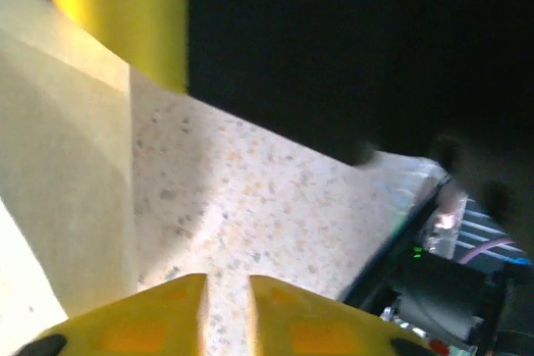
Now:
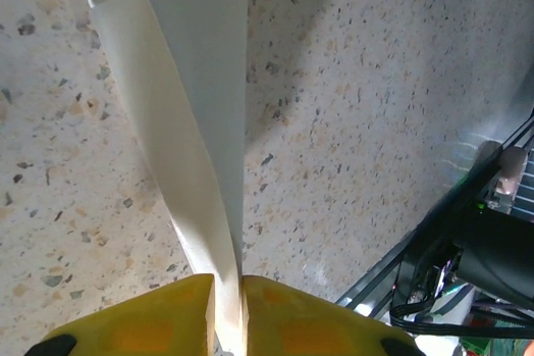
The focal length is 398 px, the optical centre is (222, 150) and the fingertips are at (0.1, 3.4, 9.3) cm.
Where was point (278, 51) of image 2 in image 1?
[173, 178]
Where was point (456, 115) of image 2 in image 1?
[383, 174]
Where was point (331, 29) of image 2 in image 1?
[232, 141]
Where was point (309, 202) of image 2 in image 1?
[225, 296]
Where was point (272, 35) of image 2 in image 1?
[164, 166]
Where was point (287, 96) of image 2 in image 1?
[188, 213]
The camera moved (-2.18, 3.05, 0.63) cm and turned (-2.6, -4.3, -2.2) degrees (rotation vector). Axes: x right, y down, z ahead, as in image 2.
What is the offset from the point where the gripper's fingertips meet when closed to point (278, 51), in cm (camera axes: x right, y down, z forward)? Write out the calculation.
Match in image 1: (173, 178)
Lens distortion: small
With the camera's turn undone = (173, 178) rotated by (2.6, 4.3, 2.2) degrees = (202, 158)
Parallax in y = 158 - 51 = 107 px
Pixels from centre = 158 - 150 = 8 px
Depth = (focal length × move down - pixels from centre × move ahead) / parallax = (398 × 3.05 - 8 × 0.63) / 107 = (1213.9 - 5.04) / 107 = 1208.86 / 107 = 11.3 cm
Right of the camera = (x - centre x) × depth / focal length = (278 - 222) × 11.3 / 398 = 1.6 cm
Down from the camera = (y - centre y) × depth / focal length = (51 - 150) × 11.3 / 398 = -2.8 cm
From the fingertips = (right, down, depth) - fingertips = (1.6, -2.8, 11.3) - (0.1, 3.4, 9.3) = (1.5, -6.2, 2.0) cm
Between the fingers? no
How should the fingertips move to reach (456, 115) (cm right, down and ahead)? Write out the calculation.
Match in image 1: (383, 174)
Lens distortion: small
With the camera's turn undone = (383, 174) rotated by (2.6, 4.3, 2.2) degrees = (418, 163)
Parallax in y = 163 - 115 = 48 px
Pixels from centre = 163 - 150 = 13 px
Depth = (focal length × move down - pixels from centre × move ahead) / parallax = (398 × 3.05 - 13 × 0.63) / 48 = (1213.9 - 8.19) / 48 = 1205.71 / 48 = 25.1 cm
Right of the camera ≈ 15.0 cm
Down from the camera ≈ -2.2 cm
From the fingertips = (right, down, depth) - fingertips = (15.0, -2.2, 25.1) - (0.1, 3.4, 9.3) = (14.9, -5.6, 15.8) cm
Between the fingers? no
